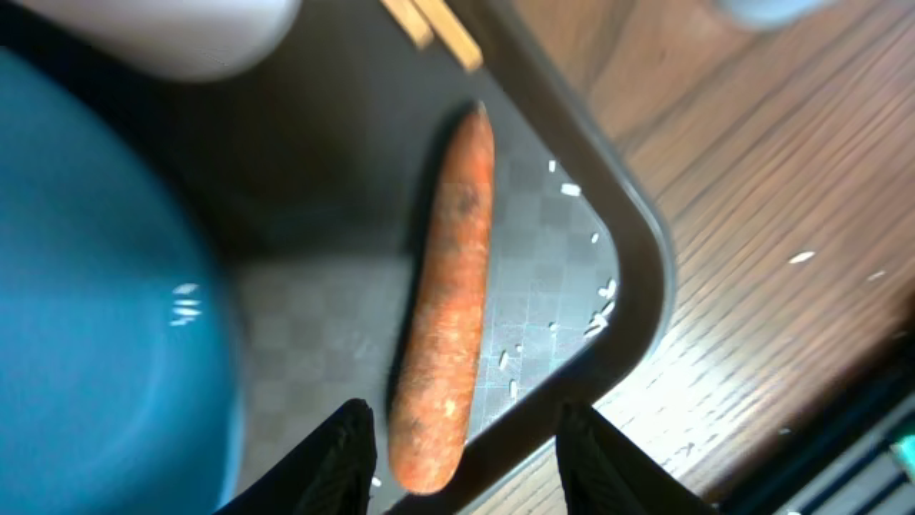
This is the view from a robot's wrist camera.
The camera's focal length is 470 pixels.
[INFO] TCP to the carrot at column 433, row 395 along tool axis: 4 centimeters.
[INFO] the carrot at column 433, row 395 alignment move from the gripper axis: Left: 1 centimeter; down: 3 centimeters.
